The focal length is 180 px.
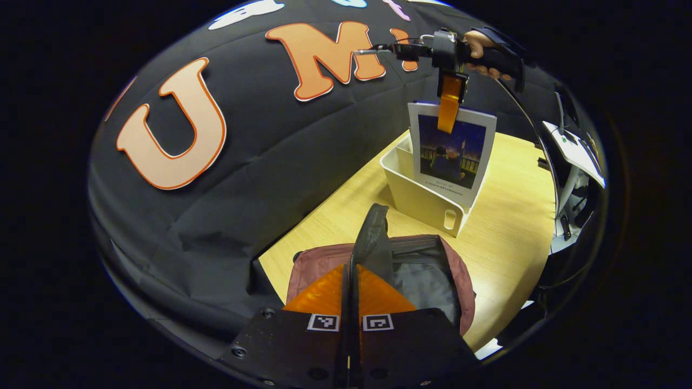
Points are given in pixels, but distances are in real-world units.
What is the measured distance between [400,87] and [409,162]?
0.426 meters

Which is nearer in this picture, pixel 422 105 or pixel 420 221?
pixel 422 105

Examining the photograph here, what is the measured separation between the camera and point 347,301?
0.279ft

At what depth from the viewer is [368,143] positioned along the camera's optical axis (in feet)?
2.051

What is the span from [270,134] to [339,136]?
8.84 inches

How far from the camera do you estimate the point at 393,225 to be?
1.606ft

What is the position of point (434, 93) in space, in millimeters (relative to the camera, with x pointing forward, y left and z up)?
(765, -553, 722)

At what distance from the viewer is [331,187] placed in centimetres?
62.4

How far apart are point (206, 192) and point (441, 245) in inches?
22.23

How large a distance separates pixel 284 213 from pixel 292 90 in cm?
41.1

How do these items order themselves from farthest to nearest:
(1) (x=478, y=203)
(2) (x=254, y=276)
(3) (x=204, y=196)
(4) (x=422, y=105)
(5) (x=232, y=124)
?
(2) (x=254, y=276) → (1) (x=478, y=203) → (3) (x=204, y=196) → (5) (x=232, y=124) → (4) (x=422, y=105)

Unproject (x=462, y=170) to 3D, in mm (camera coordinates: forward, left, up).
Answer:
(279, -232, 59)

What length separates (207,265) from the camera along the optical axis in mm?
378

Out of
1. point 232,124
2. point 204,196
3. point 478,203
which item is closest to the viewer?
point 232,124

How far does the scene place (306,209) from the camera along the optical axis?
599 mm

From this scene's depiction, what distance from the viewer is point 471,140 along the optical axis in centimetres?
22.0

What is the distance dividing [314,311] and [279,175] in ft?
1.410

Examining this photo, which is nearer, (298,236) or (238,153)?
(238,153)

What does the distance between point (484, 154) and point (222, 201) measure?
587 mm

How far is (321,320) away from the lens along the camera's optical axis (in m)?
0.060

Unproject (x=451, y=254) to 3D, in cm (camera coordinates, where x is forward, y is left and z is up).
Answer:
(28.7, -21.8, -13.2)

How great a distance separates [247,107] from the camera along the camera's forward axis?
0.923 feet

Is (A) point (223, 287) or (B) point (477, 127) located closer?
(B) point (477, 127)
